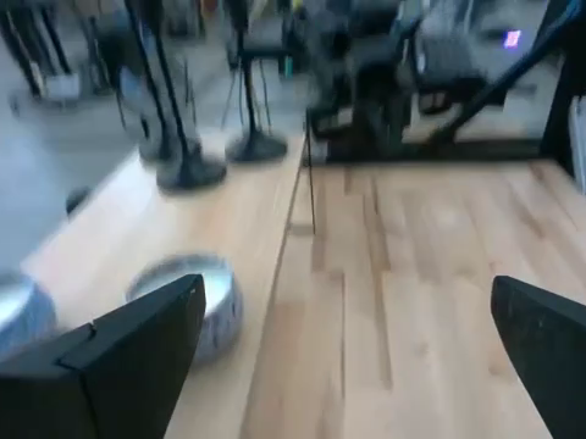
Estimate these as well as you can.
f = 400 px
proximity winner point x=504, y=323 vs point x=159, y=171	point x=504, y=323
point x=426, y=217 camera depth	21.2 inches
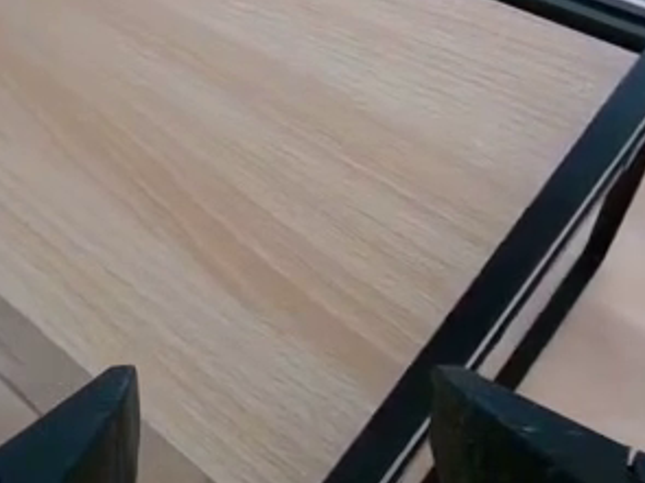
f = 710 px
point x=567, y=289 camera depth	14.4 inches
